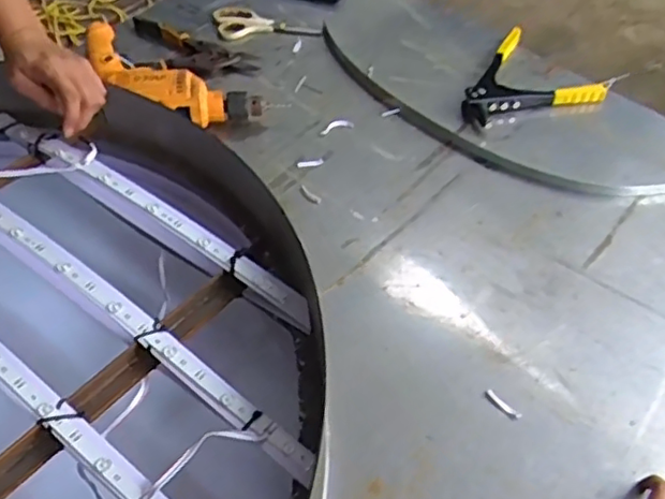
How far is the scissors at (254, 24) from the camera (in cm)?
116.3
